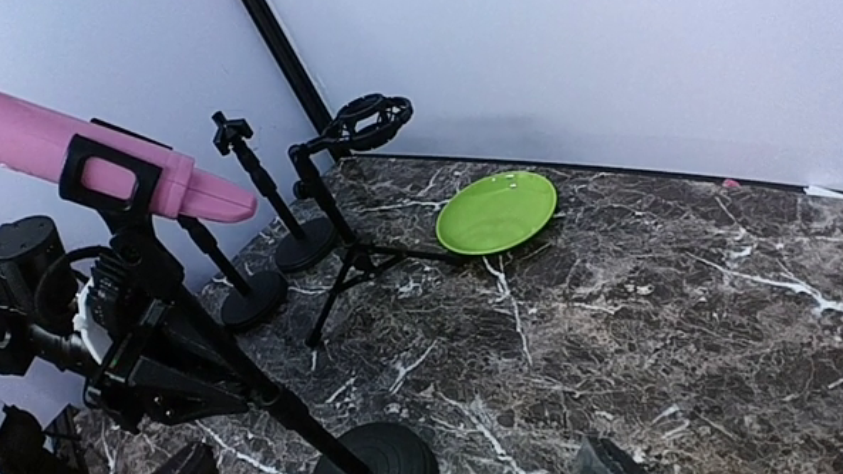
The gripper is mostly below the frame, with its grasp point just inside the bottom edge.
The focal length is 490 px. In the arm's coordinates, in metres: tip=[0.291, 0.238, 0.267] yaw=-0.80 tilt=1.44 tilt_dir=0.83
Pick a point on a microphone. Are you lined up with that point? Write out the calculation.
Microphone: pixel (9, 131)
Going straight down, the gripper lands: below the picture
Error right in the picture ~ -0.144 m
Error up in the picture ~ 0.111 m
Picture right, in the arm's axes = (cos(yaw), sin(yaw)) = (cos(-0.80), sin(-0.80)) = (0.697, -0.717)
Picture up, in the arm's axes = (-sin(yaw), cos(yaw)) = (0.717, 0.697)
Move = error right * picture right + error up * picture up = -0.144 * (0.697, -0.717) + 0.111 * (0.717, 0.697) = (-0.021, 0.181) m
Target = tip + move = (0.291, 0.238) + (-0.021, 0.181) = (0.270, 0.419) m
Distance to move = sqrt((-0.021)**2 + 0.181**2) = 0.182 m
Lined up (within 0.02 m)? 0.182 >= 0.02, so no
